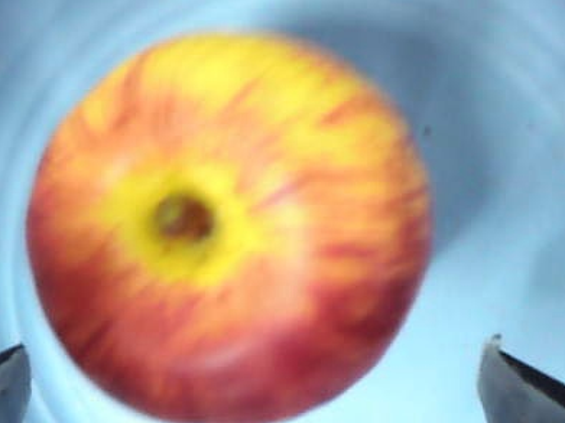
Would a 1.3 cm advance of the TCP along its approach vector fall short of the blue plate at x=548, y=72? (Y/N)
Y.
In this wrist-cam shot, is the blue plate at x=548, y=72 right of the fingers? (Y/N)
Y.
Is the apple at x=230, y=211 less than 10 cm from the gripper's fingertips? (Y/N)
Y.
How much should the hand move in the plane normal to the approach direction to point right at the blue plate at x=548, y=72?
Right 6.1 cm, then up 5.5 cm.
